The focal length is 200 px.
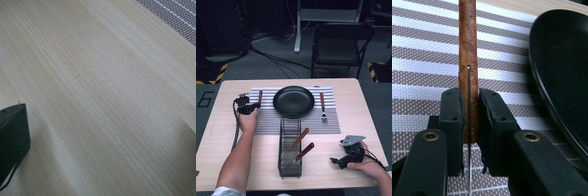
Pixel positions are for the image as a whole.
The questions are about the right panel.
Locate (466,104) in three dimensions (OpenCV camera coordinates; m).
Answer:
(-0.012, 0.003, 0.097)

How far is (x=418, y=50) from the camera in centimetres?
15.1

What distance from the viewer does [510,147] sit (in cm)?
7.9

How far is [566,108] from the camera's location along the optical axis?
0.629ft

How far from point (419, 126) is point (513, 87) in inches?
3.62

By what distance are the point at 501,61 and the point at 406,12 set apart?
3.77 inches

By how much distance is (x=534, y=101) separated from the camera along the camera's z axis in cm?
18.7

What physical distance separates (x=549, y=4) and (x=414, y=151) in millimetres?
311

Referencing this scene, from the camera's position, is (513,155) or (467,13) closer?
(513,155)

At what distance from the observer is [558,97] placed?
0.193 metres

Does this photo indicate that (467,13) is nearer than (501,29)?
Yes

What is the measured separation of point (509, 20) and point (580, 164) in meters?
0.162

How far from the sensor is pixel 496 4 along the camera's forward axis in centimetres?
24.2

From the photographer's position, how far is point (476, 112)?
9.9 cm

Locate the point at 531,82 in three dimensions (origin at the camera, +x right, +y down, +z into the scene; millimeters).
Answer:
(37, -14, 198)

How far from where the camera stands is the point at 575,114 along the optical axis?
19.4cm

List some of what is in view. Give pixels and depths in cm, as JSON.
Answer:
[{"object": "handle", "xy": [467, 44], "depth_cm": 10.2}]
